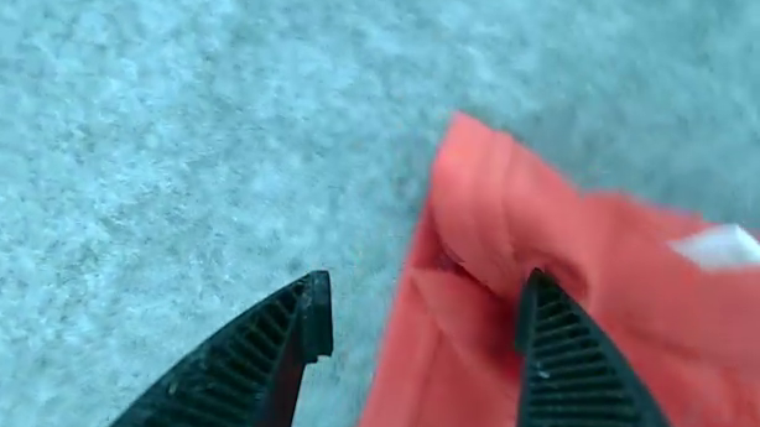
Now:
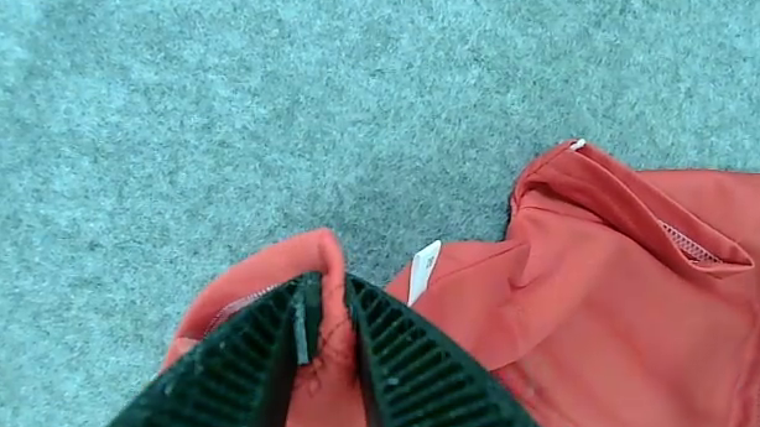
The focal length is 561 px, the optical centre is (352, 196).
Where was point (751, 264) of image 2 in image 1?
out of view
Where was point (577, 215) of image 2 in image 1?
out of view
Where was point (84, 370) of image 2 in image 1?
hidden
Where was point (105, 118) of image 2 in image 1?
[326, 102]
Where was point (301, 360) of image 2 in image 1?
moved
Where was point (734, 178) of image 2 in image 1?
out of view
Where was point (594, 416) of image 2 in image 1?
out of view
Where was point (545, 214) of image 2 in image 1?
out of view
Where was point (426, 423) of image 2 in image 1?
on the gripper
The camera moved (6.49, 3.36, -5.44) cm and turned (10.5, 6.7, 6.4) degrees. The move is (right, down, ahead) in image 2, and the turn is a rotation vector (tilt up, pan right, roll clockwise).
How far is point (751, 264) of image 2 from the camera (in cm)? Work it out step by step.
In image 1: out of view, so can't triangulate
Depth ≈ 24.1 cm
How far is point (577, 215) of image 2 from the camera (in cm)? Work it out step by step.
In image 1: out of view, so can't triangulate
Depth ≈ 23.4 cm
